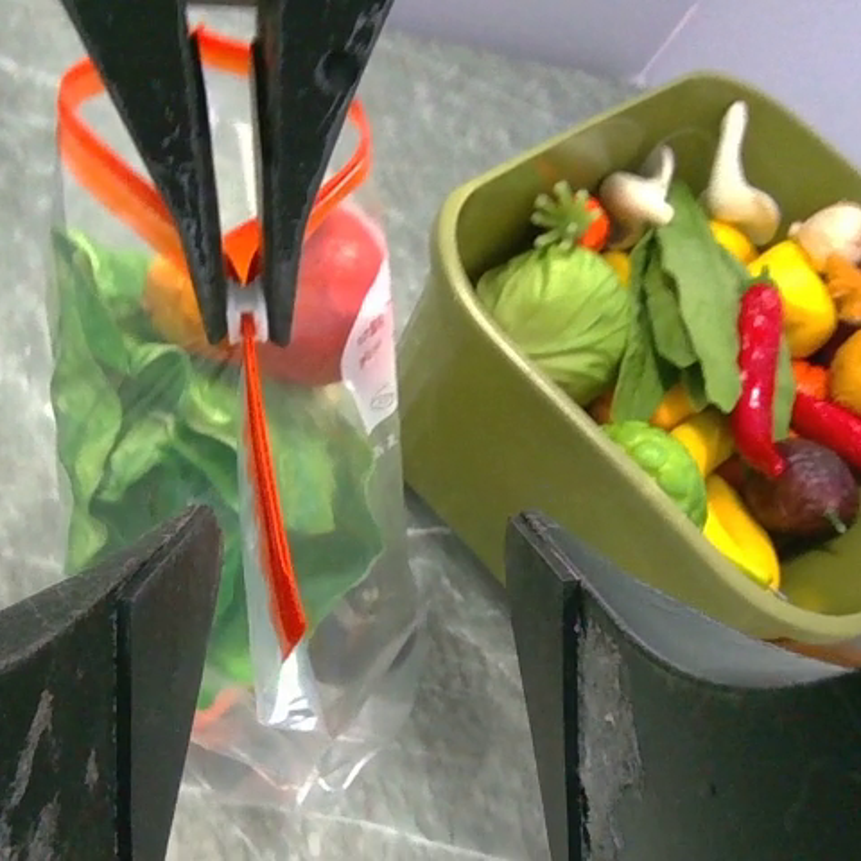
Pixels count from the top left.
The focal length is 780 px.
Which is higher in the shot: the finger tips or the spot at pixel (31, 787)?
The finger tips are higher in the shot.
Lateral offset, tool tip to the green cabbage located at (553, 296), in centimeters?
About 9.6 cm to the right, I think.
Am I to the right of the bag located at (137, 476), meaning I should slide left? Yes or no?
Yes.
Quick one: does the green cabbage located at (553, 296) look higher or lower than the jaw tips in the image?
The green cabbage located at (553, 296) is higher in the image.
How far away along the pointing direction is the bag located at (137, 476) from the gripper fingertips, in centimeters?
It's 4.1 cm.
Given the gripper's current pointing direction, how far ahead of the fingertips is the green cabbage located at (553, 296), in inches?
Close to 10.1 in.
